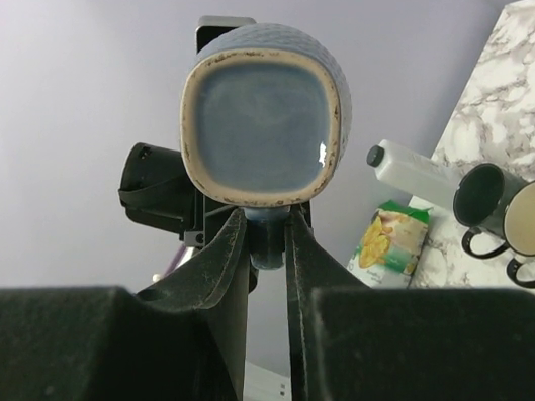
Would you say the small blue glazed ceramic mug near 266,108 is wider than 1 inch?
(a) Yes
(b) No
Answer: a
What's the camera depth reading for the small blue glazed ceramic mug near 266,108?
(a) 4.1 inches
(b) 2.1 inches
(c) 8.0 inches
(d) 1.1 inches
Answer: a
